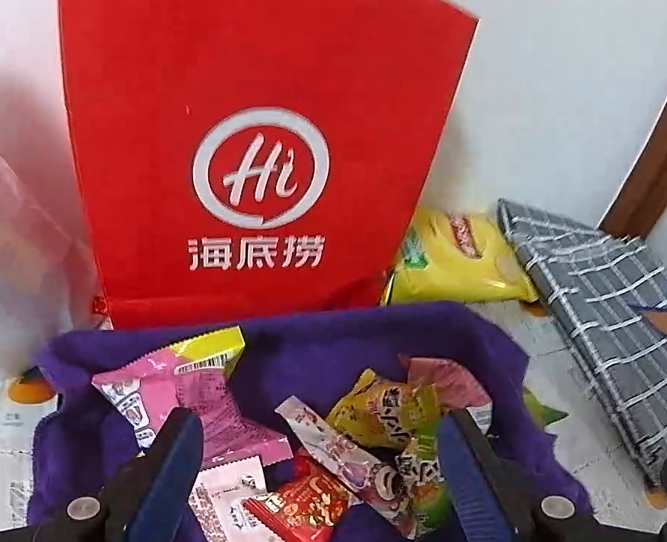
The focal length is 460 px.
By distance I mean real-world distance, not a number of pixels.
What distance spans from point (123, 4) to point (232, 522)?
286mm

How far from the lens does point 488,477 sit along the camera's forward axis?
0.08 meters

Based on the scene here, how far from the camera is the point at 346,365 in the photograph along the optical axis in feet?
1.18

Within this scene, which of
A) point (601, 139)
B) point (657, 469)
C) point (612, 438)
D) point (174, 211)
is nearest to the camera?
point (174, 211)

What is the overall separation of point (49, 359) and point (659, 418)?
520 millimetres

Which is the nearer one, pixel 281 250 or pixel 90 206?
pixel 90 206

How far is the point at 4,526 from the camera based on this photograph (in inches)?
8.22

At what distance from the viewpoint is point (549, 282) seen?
42.1 cm

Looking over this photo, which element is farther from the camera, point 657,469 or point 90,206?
point 657,469

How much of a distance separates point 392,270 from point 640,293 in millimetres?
360

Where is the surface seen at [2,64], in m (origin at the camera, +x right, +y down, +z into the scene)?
(-0.236, -0.154, 0.244)

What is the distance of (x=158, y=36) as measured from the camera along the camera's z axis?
19.6cm

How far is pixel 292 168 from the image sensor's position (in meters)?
0.28

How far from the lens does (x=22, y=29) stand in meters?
0.23

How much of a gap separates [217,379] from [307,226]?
4.63 inches

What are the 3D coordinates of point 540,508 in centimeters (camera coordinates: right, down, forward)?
(3.9, 4.4, 7.2)

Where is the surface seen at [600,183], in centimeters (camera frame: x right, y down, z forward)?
(38.1, -12.9, 57.1)

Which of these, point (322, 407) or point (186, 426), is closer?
point (186, 426)

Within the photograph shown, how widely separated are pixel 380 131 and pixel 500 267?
0.24m

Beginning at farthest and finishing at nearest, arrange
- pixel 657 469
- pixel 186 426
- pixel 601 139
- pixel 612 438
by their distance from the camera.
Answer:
pixel 601 139 > pixel 612 438 > pixel 657 469 > pixel 186 426

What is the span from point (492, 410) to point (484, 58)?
31.2 centimetres

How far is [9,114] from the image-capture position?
271 mm

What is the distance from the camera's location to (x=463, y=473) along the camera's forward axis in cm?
9.4
